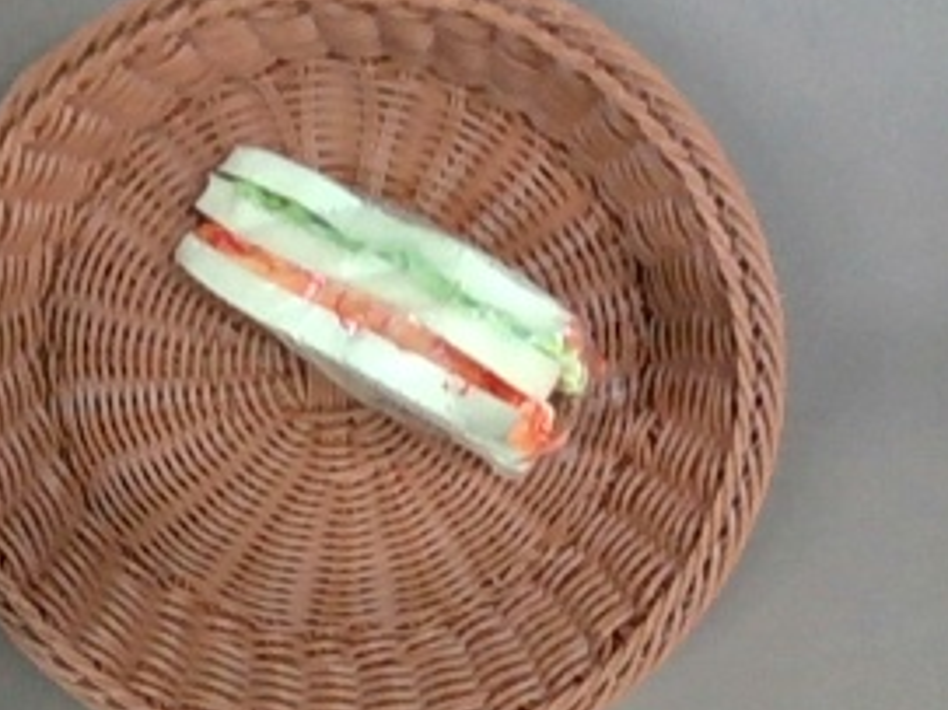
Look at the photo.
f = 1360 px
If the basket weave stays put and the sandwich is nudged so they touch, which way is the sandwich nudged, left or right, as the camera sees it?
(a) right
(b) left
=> (b) left
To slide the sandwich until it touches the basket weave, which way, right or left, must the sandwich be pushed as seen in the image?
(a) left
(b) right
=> (a) left
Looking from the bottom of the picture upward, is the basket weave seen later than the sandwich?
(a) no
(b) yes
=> (a) no
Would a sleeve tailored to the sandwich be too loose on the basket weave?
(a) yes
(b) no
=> (b) no
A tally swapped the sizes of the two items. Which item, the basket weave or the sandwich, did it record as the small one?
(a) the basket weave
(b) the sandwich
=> (a) the basket weave
